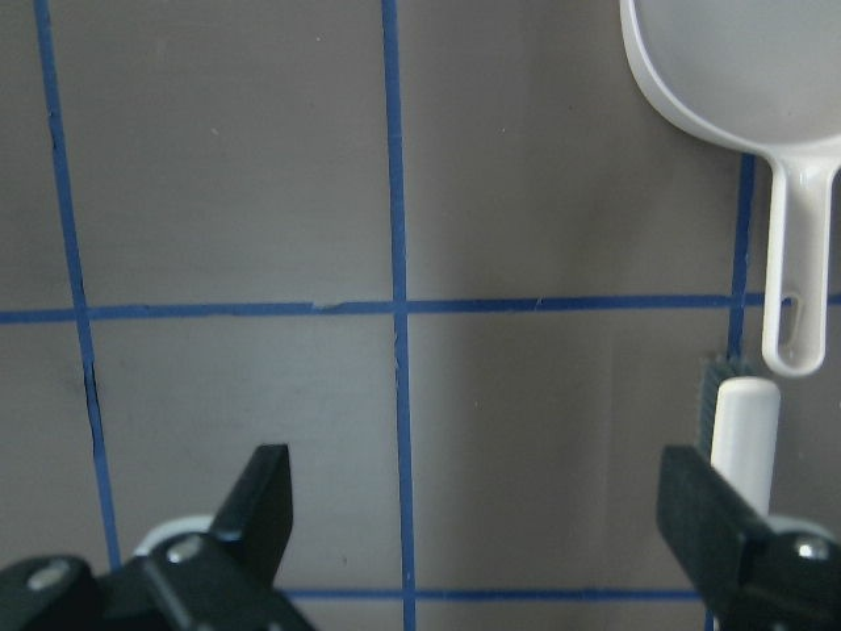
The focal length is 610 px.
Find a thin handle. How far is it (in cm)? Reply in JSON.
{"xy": [802, 191], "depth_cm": 38.1}
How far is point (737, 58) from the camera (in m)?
0.408
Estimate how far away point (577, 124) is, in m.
0.419
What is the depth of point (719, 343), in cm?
43.2
